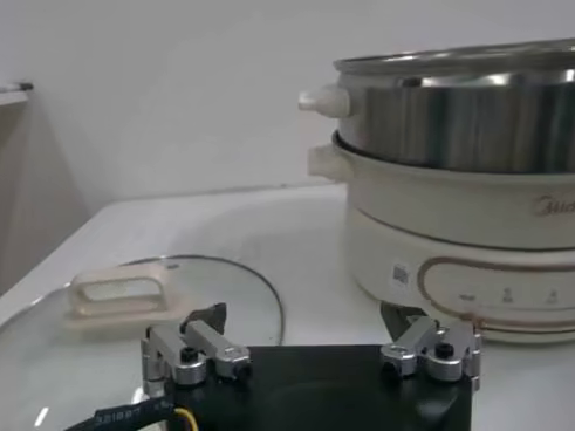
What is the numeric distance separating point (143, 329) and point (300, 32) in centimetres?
50.6

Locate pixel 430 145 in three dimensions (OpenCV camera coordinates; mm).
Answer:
(100, -49, 270)

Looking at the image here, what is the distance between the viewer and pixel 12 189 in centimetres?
71.8

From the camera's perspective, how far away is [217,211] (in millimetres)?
633

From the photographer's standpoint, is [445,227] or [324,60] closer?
[445,227]

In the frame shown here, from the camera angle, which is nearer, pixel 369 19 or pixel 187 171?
pixel 369 19

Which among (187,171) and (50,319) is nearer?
(50,319)

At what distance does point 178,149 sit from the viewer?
69.4 centimetres

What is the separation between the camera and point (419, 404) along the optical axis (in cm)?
13.6

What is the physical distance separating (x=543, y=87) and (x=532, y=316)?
165mm

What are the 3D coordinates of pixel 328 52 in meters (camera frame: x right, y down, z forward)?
(0.067, -0.268, 0.634)

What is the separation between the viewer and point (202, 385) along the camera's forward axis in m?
0.148

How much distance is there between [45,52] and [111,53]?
0.367ft

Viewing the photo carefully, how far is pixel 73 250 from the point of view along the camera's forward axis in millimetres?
547

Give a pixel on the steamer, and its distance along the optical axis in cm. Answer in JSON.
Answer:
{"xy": [504, 118], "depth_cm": 23.8}

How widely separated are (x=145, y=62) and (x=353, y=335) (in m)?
0.554

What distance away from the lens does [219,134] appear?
2.247 feet

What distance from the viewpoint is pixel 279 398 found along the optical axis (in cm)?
13.9
